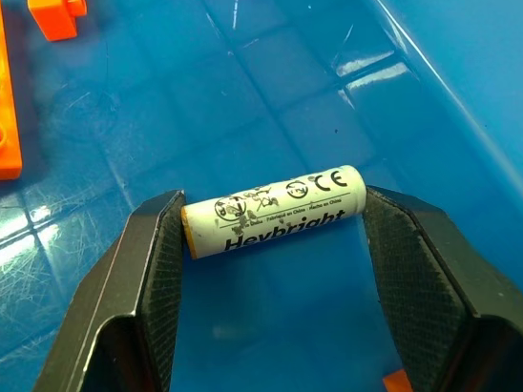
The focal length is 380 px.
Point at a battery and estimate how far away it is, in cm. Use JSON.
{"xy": [272, 210], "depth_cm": 9.7}
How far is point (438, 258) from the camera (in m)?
0.066
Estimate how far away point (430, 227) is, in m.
0.072
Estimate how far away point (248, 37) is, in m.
0.126
